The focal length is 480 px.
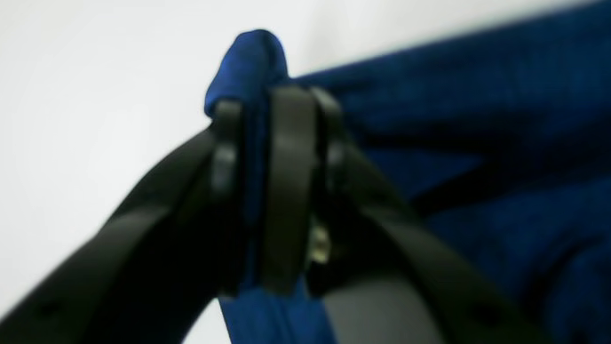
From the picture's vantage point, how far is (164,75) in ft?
0.700

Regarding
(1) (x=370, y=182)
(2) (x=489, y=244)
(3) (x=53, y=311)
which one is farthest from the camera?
(2) (x=489, y=244)

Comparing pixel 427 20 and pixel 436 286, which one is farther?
pixel 427 20

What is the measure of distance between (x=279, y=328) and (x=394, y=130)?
89mm

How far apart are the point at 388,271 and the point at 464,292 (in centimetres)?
1.3

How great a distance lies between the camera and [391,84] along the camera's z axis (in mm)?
180

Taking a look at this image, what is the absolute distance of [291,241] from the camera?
99 millimetres

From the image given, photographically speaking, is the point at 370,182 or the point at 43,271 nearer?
the point at 370,182

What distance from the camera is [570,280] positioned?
17.1cm

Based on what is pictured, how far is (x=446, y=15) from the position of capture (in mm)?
204

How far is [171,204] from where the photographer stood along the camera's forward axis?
8.4 cm

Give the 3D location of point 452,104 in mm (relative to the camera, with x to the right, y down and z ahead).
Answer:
(52, -24, 176)

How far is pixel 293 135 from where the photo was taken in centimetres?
9.7

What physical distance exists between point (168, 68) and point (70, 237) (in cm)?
8.7

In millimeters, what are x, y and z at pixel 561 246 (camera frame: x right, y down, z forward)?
(89, 26, 174)

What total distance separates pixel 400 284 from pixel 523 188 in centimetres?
12.4

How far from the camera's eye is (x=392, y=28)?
0.674 feet

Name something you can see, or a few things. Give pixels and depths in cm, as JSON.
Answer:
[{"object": "shirt", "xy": [590, 140], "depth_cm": 17.7}]
